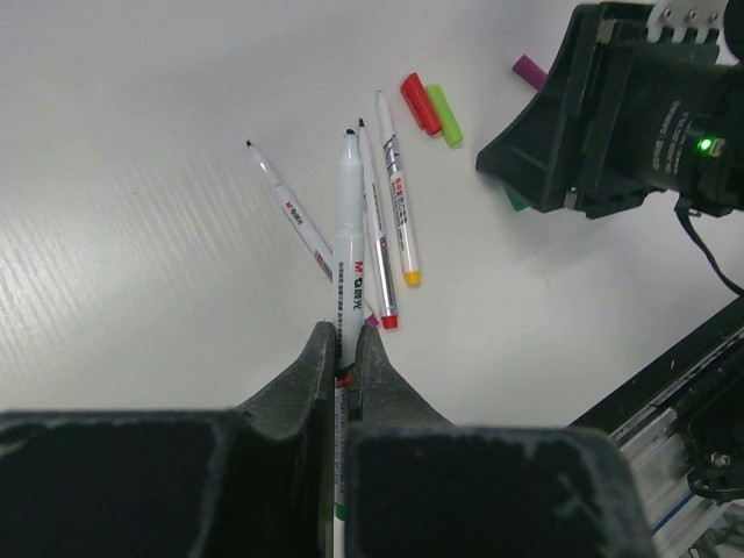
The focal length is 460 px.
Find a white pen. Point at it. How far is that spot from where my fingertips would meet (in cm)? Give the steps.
Where the fingertips would meet: pixel (374, 339), depth ≈ 14.9 cm
White pen: pixel (393, 162), depth ≈ 29.0 cm
Forward = object depth − fingertip depth = 29.0 − 14.9 = 14.1 cm
Right of the fingertips ≈ 1.3 cm
Down from the fingertips ≈ -9.5 cm
Distance = √(forward² + right² + down²) = √(14.1² + 1.3² + (-9.5)²) = 17.1 cm
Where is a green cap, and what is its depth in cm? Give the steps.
Position in the image: (450, 128)
Opposite edges: (433, 85), (456, 144)
Apparent size = √((456 − 433)² + (144 − 85)²) = 63 px
Real size ≈ 4.3 cm
Distance = focal length × real size ÷ apparent size = 460 × 4.3 ÷ 63 = 31.4 cm
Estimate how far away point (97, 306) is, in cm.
23.0
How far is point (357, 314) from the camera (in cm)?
13.9
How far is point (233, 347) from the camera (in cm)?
24.8
